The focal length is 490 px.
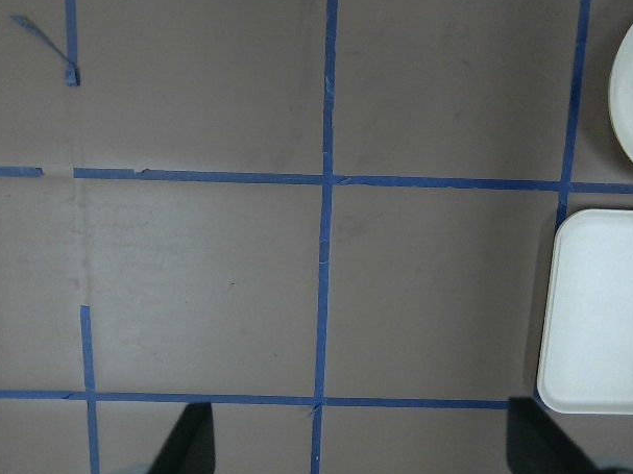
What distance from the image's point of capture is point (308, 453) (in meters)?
0.540

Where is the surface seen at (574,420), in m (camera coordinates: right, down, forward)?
(0.285, 0.204, 0.533)

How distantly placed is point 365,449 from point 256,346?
171 millimetres

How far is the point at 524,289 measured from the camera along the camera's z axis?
1.659 ft

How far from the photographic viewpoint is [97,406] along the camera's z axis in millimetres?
529

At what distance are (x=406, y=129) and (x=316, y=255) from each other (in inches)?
6.08

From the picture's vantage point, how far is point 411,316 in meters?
0.511

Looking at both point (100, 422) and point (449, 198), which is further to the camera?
point (100, 422)

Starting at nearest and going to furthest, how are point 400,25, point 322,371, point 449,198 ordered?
point 400,25 → point 449,198 → point 322,371

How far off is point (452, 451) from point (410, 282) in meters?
0.203

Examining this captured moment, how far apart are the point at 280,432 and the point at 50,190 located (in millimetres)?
349

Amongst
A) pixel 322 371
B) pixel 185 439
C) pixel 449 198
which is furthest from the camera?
pixel 322 371

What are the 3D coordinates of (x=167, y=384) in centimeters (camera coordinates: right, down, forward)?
(-16.1, 16.0, 52.4)

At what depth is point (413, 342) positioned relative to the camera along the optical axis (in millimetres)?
516

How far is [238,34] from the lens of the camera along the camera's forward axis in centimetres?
45.8

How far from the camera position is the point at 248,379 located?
1.718ft

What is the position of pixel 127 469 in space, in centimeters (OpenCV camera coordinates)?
(-21.1, 26.0, 54.4)

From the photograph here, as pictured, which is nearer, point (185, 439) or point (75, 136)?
point (185, 439)

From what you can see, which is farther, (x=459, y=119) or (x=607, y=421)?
(x=607, y=421)

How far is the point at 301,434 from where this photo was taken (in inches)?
21.10

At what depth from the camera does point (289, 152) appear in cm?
47.9

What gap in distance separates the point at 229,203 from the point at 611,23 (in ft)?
1.335

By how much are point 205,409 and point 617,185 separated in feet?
1.616
